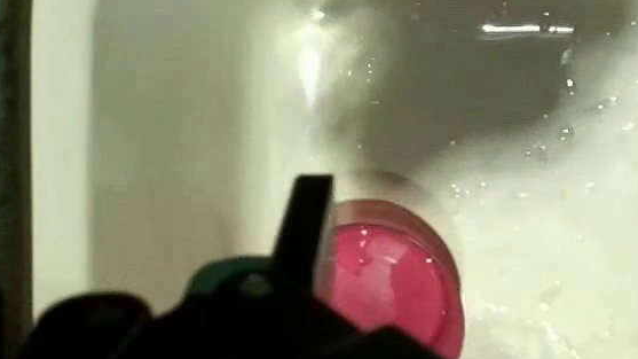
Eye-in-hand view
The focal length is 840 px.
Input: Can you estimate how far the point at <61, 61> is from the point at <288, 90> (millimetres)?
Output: About 181 millimetres
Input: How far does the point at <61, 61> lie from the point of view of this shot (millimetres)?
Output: About 350 millimetres
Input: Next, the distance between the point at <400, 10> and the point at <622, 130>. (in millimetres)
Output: About 150 millimetres
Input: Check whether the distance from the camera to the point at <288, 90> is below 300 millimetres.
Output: Nope
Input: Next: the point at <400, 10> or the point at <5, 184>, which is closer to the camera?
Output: The point at <5, 184>
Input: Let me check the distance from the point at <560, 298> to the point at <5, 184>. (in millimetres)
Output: About 329 millimetres
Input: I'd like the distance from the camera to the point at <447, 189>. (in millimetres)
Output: About 513 millimetres
